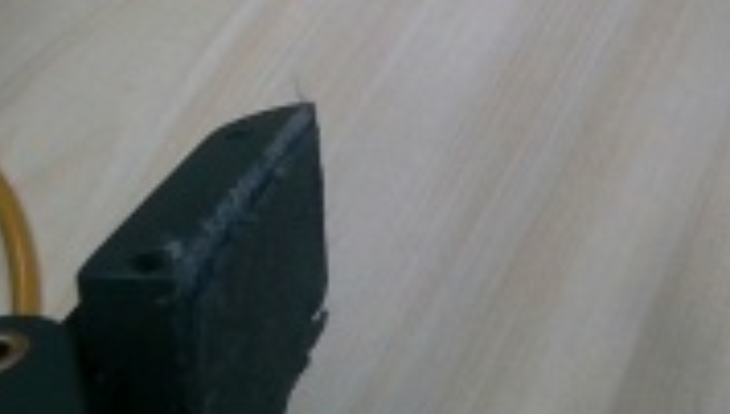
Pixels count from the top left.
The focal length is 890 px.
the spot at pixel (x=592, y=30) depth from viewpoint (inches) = 8.4
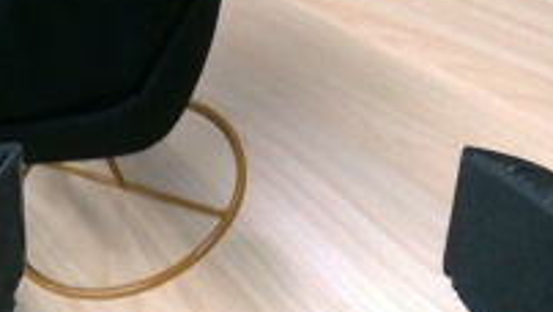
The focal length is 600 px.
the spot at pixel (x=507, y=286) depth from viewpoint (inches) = 3.6
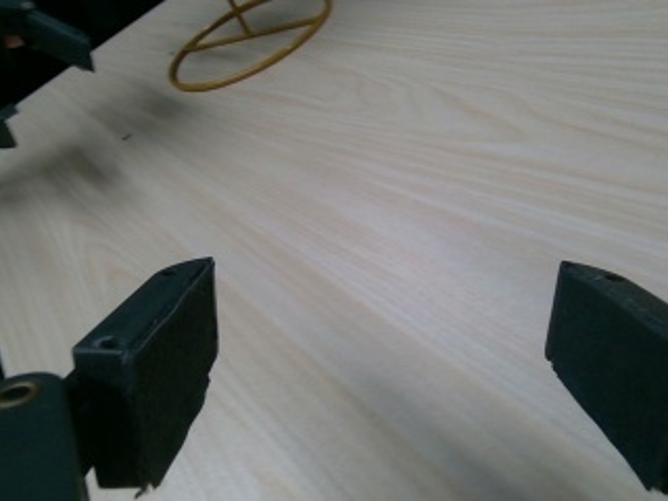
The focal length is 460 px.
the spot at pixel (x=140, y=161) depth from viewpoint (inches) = 12.9
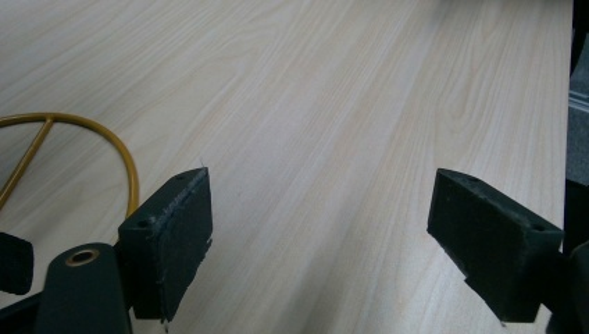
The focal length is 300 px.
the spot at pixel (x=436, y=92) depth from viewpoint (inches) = 8.8
